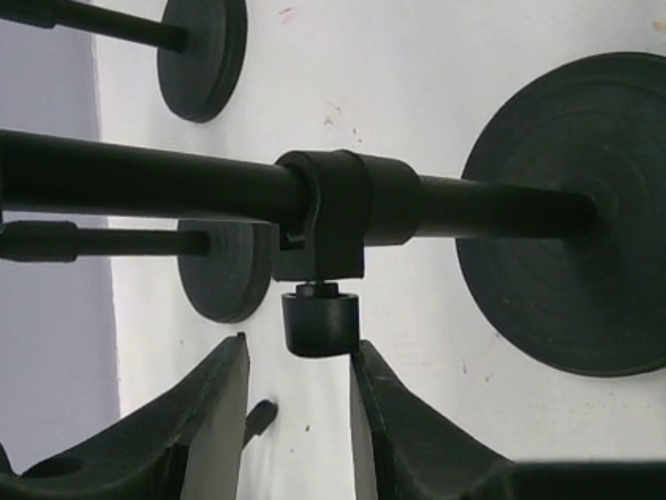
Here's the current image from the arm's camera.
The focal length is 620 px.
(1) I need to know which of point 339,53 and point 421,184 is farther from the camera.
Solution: point 339,53
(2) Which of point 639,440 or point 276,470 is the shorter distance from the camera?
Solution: point 639,440
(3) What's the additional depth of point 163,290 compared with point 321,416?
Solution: 162mm
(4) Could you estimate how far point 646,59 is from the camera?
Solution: 212mm
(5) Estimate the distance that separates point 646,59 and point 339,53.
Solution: 175mm
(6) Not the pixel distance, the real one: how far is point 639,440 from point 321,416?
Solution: 182mm
